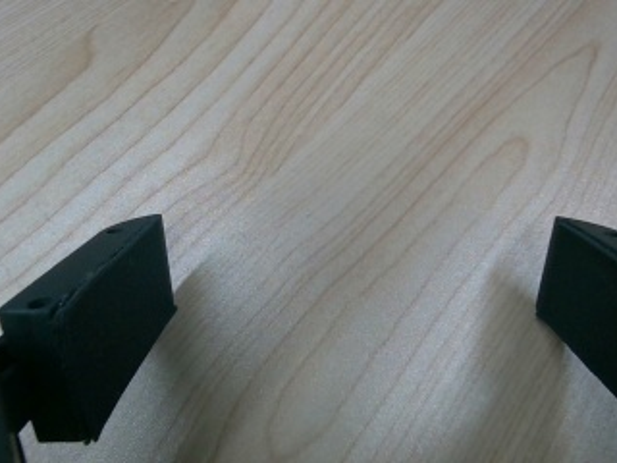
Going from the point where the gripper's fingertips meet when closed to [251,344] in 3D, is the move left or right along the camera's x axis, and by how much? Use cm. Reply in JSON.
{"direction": "left", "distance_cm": 2.6}

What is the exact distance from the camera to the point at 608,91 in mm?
124

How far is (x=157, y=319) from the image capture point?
0.08 metres

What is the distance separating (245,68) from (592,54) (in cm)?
11.1

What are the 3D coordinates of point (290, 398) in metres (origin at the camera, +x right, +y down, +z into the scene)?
(-0.004, 0.036, 0.091)

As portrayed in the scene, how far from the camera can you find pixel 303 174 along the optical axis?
114 millimetres

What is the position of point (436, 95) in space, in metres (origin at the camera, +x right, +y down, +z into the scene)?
(0.039, -0.041, 0.125)

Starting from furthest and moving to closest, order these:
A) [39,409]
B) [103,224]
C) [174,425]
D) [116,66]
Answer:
[116,66], [103,224], [174,425], [39,409]

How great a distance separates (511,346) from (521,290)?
14 millimetres

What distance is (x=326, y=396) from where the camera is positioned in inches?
3.56

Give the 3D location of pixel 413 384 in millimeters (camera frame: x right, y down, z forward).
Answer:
(23, 34, 91)

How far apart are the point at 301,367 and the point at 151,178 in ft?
0.21

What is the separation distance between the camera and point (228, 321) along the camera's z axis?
3.87 inches

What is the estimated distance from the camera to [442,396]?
89mm

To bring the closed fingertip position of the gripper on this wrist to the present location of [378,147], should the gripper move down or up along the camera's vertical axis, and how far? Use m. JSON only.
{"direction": "up", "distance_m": 0.031}

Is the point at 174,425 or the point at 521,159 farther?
the point at 521,159

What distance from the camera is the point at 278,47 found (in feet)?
0.44

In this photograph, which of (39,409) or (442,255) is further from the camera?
(442,255)

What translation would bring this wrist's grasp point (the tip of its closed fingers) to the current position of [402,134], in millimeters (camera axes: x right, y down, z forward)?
(14, -35, 6)

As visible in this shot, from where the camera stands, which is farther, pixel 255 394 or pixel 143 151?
pixel 143 151

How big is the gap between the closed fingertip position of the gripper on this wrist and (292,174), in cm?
2.9

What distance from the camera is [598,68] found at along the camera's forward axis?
0.421 feet

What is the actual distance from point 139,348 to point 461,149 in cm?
9.5

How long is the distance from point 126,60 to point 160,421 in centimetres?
10.8

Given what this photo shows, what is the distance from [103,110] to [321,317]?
9.0cm

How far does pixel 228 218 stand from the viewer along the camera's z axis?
0.11 meters

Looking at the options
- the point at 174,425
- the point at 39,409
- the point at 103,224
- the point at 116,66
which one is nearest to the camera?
the point at 39,409
